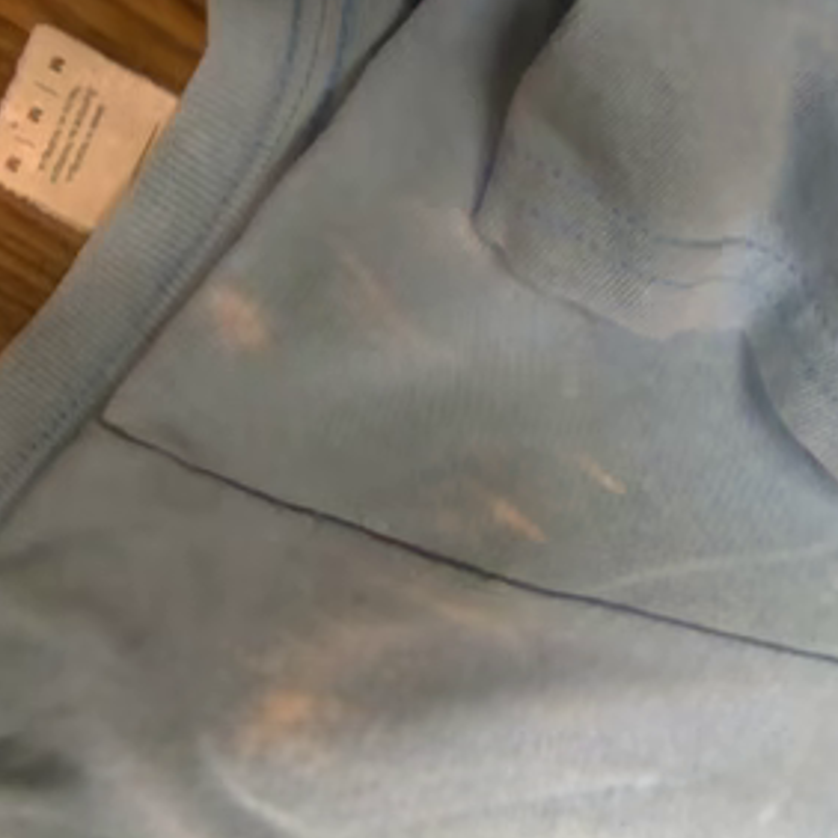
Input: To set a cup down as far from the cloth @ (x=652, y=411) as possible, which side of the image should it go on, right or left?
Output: left
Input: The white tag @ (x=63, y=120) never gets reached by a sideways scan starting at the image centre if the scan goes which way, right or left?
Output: right
